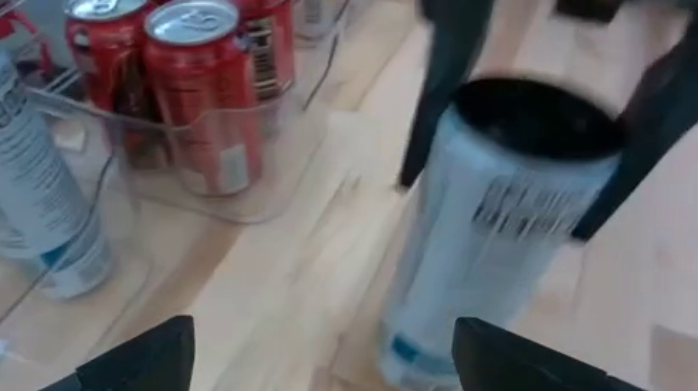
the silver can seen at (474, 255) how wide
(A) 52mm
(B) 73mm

A

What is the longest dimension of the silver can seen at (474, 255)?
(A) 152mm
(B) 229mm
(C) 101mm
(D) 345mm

A

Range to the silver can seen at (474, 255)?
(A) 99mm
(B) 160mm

B

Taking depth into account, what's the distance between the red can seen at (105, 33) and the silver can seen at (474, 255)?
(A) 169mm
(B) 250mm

B

